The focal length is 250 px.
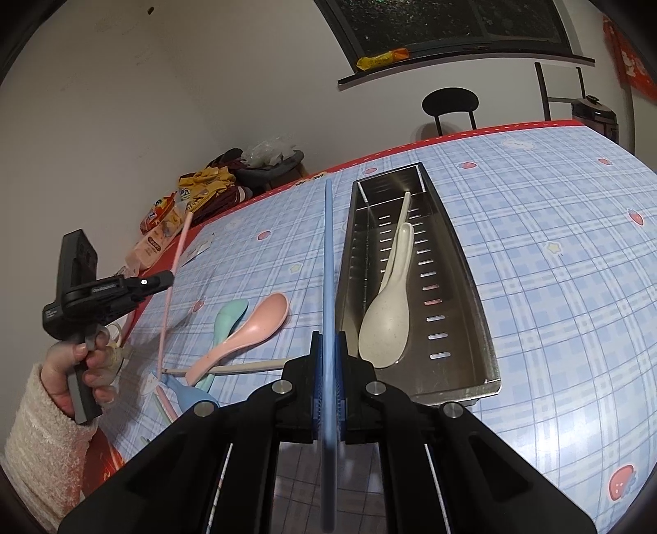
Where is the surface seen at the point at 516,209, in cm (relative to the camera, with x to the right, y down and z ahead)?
(20.7, -7.0, 21.2)

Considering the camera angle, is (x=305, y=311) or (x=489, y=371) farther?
(x=305, y=311)

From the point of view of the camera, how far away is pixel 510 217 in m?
0.210

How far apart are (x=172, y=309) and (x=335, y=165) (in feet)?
3.605

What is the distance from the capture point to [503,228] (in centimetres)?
20.5

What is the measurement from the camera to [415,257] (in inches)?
9.19

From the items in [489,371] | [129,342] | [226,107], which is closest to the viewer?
[489,371]

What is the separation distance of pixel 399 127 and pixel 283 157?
0.576 meters

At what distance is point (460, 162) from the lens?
33.1cm

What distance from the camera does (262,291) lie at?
1.000 ft

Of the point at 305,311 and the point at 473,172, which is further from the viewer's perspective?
the point at 473,172

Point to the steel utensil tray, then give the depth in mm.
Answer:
(472, 296), 133 mm

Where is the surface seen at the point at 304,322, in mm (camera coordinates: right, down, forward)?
(-21, 47, 235)

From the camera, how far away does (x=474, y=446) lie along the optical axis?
0.166ft

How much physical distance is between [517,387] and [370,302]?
141mm

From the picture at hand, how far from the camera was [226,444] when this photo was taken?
6.2 cm

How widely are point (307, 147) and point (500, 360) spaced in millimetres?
1290

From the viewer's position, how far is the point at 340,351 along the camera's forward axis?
0.103m
